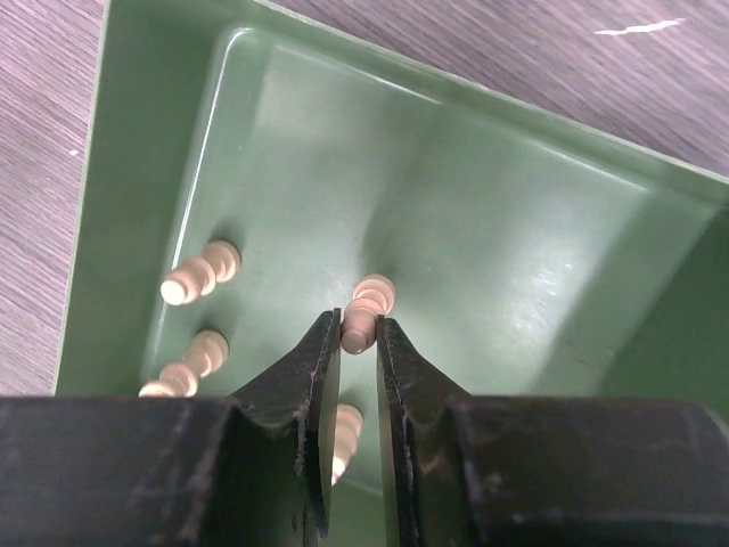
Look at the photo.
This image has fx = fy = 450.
If you measured from the camera, how much farther would the point at column 554, row 315 be than the point at column 416, row 520 (inches)? Return JSON. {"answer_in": 5}
Looking at this photo, would you say the point at column 450, row 187 is nearer to the camera than the point at column 360, row 342? Return JSON. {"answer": false}
Estimate the distance from the camera to the point at column 705, row 528. Give it in inches. Return JSON. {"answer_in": 1}
